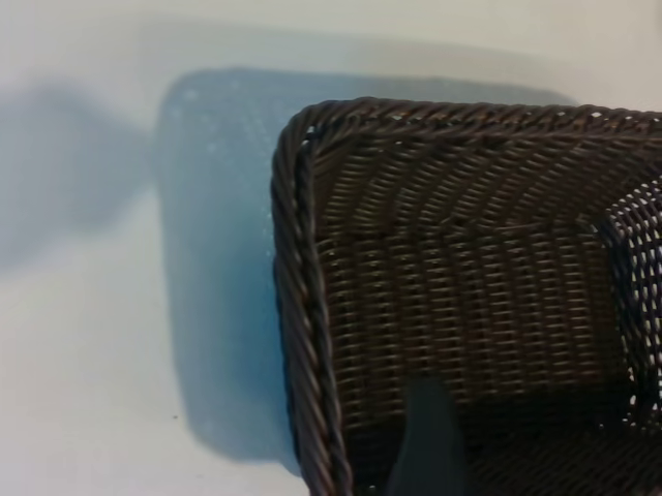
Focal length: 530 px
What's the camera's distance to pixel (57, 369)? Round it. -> Somewhere near 17 centimetres.
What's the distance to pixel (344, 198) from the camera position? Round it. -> 19 centimetres from the camera.
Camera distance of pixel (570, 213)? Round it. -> Roughly 23 centimetres.
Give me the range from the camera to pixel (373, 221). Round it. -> The camera is 21 centimetres from pixel (373, 221).
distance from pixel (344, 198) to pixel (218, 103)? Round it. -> They're about 6 centimetres apart.
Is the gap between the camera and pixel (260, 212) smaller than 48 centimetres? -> yes
